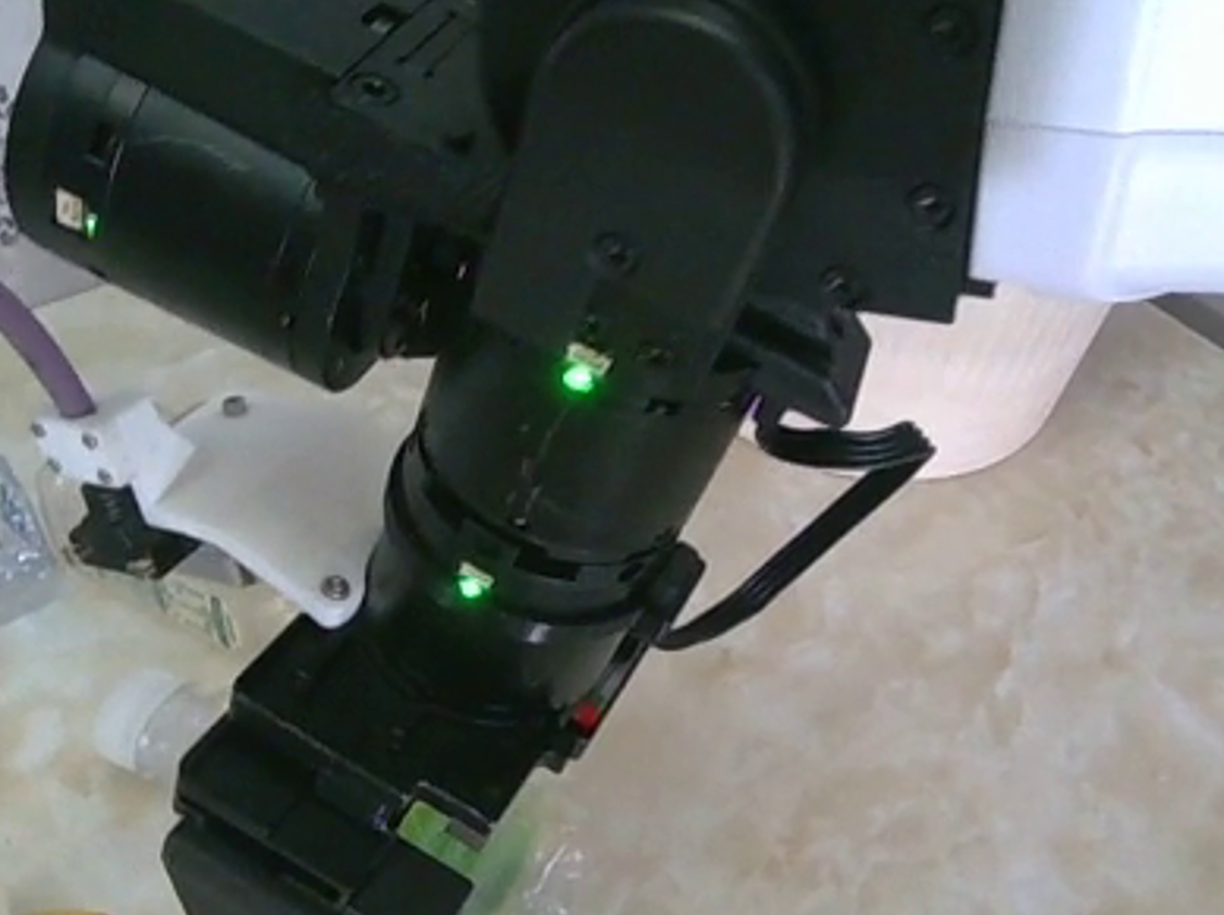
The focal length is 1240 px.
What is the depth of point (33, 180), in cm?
19.8
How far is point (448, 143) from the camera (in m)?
0.183
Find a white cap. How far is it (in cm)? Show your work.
Pixel: (146, 690)
Edge pixels: (108, 762), (157, 671)
Apparent size = √((157 - 108)² + (762 - 671)²) = 103 px
True size ≈ 3.5 cm
Distance = focal length × true size / apparent size = 1240 × 3.5 / 103 = 42.1 cm
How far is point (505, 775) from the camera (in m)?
0.260
